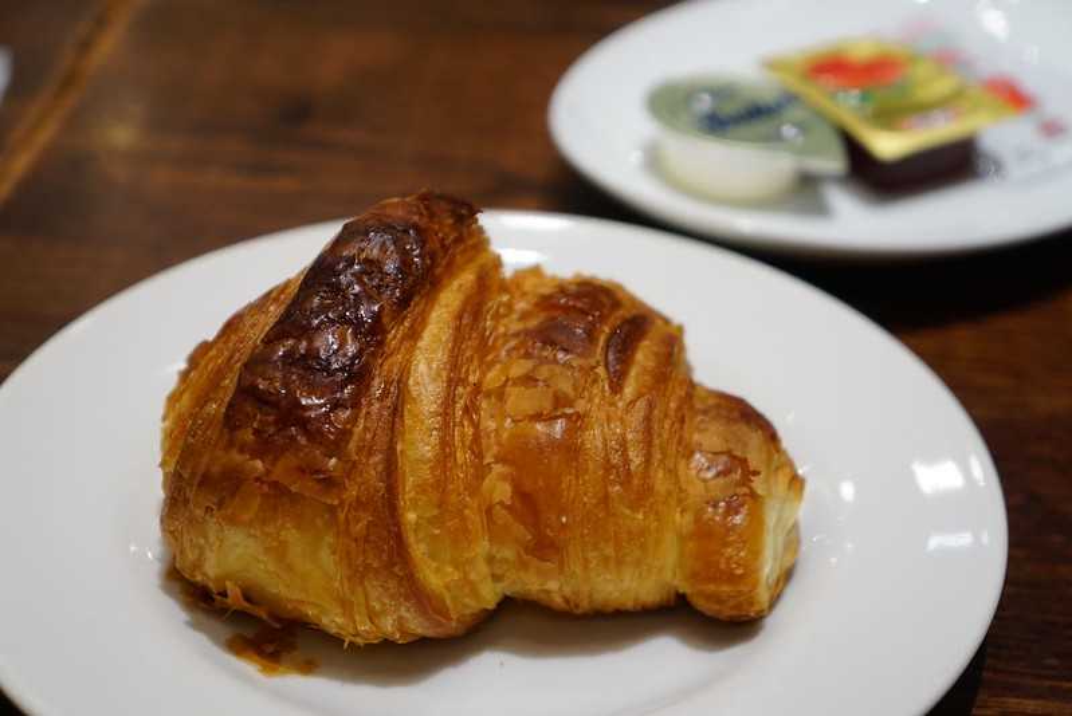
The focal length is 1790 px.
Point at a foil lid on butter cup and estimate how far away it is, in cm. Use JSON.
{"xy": [750, 120], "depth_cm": 43.5}
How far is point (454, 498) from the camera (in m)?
0.301
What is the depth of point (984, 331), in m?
0.387
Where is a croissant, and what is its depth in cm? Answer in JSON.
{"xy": [462, 444], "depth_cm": 30.4}
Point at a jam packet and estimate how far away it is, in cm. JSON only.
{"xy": [888, 97], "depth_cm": 44.2}
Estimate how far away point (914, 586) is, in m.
0.305
